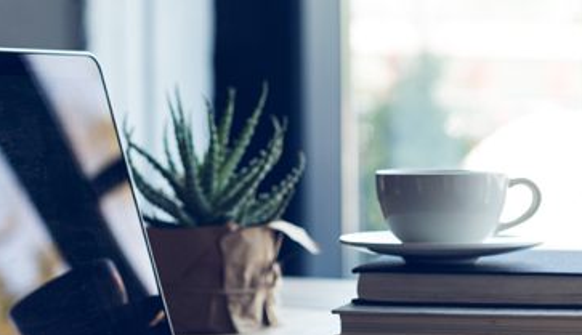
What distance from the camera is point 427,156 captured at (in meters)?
2.50

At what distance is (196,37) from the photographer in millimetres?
2610

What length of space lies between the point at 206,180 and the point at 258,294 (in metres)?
0.12

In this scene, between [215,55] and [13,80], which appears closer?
[13,80]

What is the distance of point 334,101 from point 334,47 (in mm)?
125

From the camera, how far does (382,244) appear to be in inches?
33.2

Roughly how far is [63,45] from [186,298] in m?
1.75

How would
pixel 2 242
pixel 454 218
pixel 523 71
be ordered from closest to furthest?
pixel 2 242, pixel 454 218, pixel 523 71

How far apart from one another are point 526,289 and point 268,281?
345 millimetres

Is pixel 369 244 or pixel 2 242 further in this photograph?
pixel 369 244

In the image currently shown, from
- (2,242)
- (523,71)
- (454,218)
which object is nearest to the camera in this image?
(2,242)

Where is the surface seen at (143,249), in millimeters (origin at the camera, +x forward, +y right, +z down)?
(814, -107, 60)

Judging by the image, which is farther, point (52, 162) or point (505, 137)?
point (505, 137)

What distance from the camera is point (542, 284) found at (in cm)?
76

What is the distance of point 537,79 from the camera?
228cm

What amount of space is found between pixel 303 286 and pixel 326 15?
1.29 meters

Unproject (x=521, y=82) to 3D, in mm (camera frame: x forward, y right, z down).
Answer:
(2305, 475, -174)

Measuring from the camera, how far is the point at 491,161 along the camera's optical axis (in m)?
2.37

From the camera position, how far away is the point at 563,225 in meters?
2.25

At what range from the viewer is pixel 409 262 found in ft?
2.75

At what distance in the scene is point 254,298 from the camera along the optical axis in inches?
41.1

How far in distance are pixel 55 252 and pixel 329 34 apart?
1893 mm

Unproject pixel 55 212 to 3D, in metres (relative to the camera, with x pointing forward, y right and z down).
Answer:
(0.75, -0.16, 0.03)
